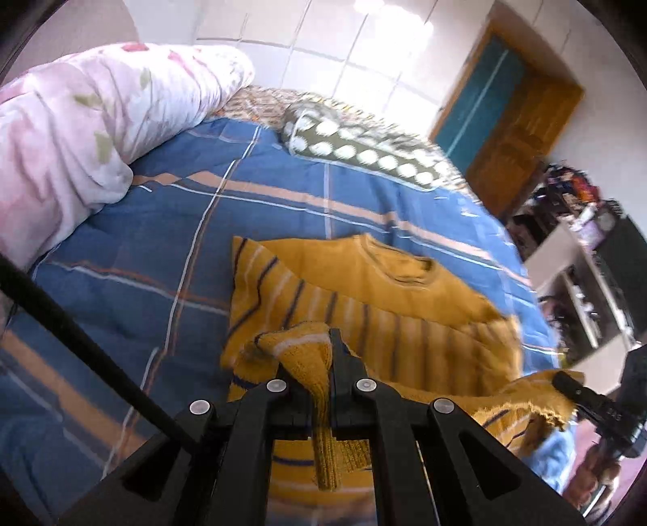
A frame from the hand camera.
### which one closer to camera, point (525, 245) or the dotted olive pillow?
The dotted olive pillow.

